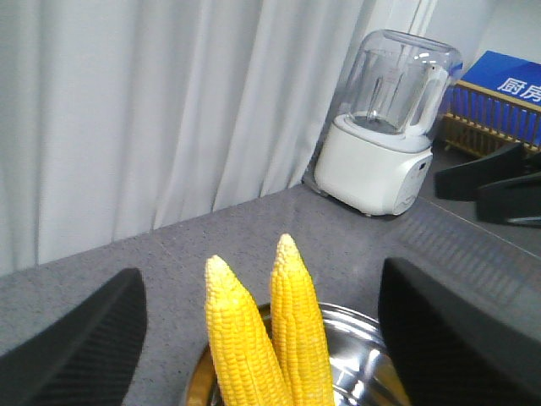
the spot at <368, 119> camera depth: 889 millimetres
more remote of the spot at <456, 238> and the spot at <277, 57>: the spot at <456, 238>
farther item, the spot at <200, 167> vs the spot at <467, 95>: the spot at <467, 95>
